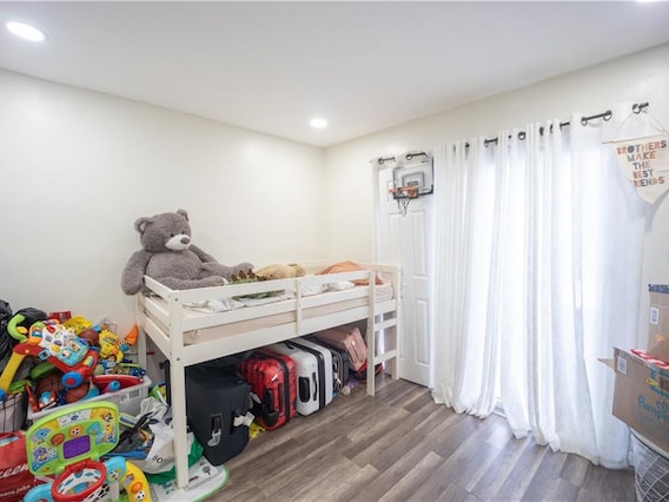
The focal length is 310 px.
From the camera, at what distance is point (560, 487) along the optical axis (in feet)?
5.49

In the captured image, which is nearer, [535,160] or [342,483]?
[342,483]

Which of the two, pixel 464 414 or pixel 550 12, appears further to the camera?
pixel 464 414

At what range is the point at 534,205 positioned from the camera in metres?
2.07

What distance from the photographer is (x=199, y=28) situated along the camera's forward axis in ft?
4.96

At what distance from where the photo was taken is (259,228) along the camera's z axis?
3054mm

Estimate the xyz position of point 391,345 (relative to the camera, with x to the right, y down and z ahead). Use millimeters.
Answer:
(520, 873, 2909)

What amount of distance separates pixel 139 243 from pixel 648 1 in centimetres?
318

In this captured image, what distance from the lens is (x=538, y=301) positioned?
2058 mm

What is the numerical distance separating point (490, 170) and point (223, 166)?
2.19 metres

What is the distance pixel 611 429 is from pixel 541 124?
1854mm

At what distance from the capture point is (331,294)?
2.32 meters

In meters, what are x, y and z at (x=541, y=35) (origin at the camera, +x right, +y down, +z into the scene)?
(1.06, -1.10, 1.65)

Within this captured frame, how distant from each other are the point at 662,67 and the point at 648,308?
4.27 ft

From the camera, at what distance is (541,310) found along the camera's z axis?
6.73 ft

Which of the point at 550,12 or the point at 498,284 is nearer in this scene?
the point at 550,12

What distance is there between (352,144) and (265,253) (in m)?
1.45

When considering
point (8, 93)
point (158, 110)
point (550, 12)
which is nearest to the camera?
point (550, 12)

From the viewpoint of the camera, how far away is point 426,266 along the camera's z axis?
2696 millimetres

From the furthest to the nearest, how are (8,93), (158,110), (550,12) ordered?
(158,110) > (8,93) > (550,12)

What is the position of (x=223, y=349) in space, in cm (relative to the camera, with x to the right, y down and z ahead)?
(-62, 55, 172)

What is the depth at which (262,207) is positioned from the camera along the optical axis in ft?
10.0

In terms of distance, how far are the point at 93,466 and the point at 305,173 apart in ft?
9.30
